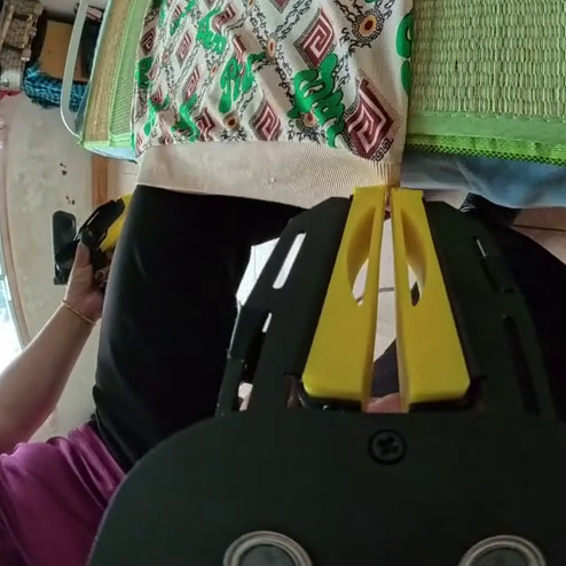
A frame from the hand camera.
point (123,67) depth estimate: 23.6 inches
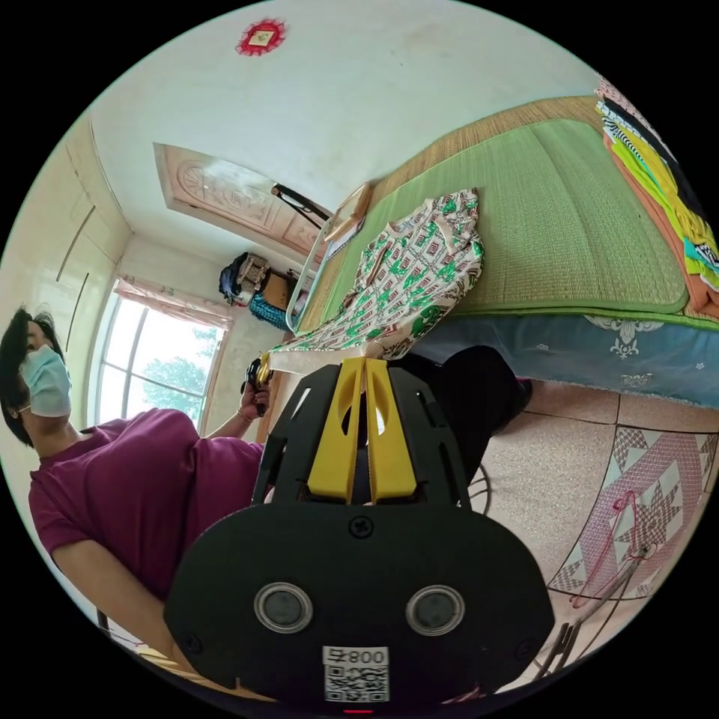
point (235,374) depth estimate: 119.6 inches
